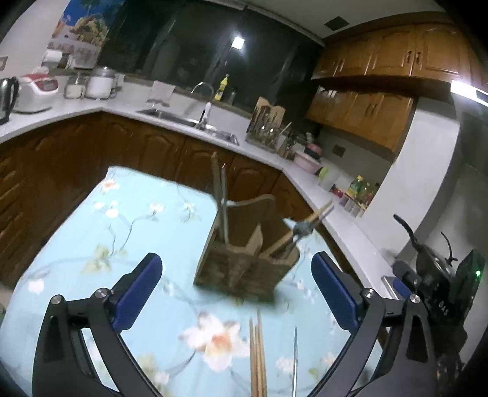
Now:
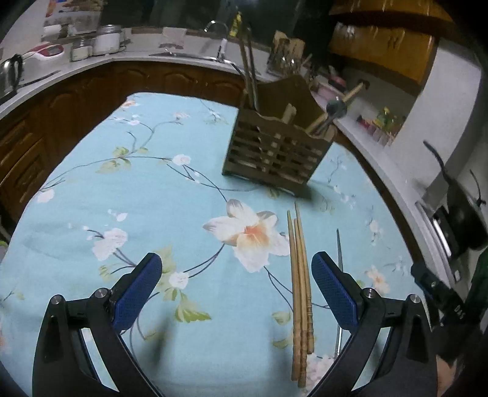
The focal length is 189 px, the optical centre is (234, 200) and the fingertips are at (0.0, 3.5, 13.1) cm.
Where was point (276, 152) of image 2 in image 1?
[242, 273]
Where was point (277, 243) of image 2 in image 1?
[239, 347]
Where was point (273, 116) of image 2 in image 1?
[241, 245]
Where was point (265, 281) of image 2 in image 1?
[228, 379]
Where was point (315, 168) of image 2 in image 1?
[277, 282]
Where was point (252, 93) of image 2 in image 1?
[223, 221]
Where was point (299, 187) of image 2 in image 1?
[262, 295]
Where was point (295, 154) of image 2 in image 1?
[259, 275]
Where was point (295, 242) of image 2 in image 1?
[255, 345]
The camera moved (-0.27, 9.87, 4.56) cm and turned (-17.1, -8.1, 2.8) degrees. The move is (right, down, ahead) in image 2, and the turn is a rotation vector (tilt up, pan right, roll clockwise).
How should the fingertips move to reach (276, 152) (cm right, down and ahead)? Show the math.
In image 1: (242, 273)
Lens distortion: too large to triangulate
Estimated depth: about 26.8 cm
Right of the camera: about 6.2 cm
Down from the camera: about -7.1 cm
From the fingertips = (right, down, depth) - fingertips = (6.2, -7.1, 26.8) - (0.0, 3.5, 13.1) = (6.2, -10.6, 13.7) cm
Between the fingers? no
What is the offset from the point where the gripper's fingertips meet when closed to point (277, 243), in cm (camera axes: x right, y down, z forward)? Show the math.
In image 1: (239, 347)
Lens distortion: too large to triangulate
Estimated depth: about 23.9 cm
Right of the camera: about 5.6 cm
Down from the camera: about 5.6 cm
From the fingertips = (right, down, depth) - fingertips = (5.6, 5.6, 23.9) - (0.0, 3.5, 13.1) = (5.6, 2.1, 10.8) cm
Between the fingers? no
